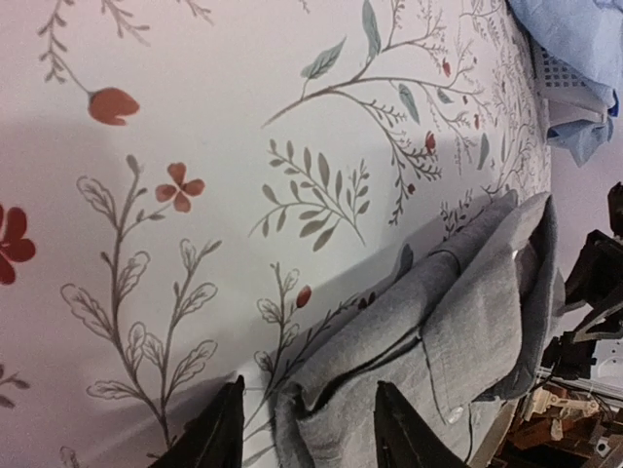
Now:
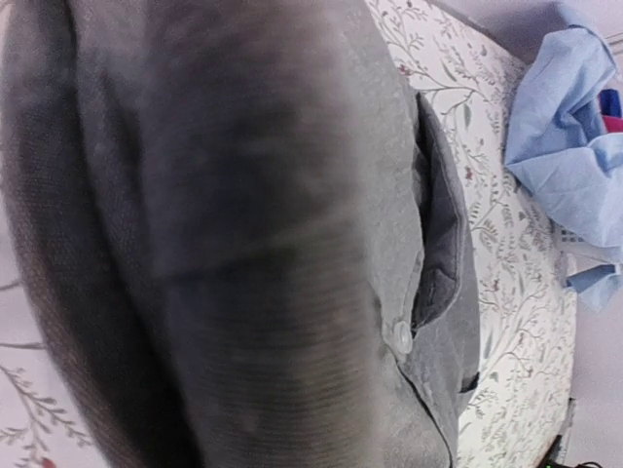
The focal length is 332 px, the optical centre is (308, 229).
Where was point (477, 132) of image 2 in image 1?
out of view
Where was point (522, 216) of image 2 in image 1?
[514, 40]
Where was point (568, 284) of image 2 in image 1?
[553, 134]
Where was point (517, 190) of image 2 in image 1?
[508, 15]
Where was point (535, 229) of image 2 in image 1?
[524, 63]
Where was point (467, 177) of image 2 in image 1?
out of view
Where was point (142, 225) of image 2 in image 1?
out of view
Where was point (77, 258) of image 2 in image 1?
out of view
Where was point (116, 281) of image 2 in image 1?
out of view
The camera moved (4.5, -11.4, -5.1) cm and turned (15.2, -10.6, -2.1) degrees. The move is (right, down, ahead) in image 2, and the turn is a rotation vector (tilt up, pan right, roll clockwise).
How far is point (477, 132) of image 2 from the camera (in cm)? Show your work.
In image 1: out of view, so can't triangulate
Depth ≈ 29.0 cm
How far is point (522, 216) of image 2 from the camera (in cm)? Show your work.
In image 1: (514, 40)
Lens distortion: too large to triangulate
Depth ≈ 33.4 cm
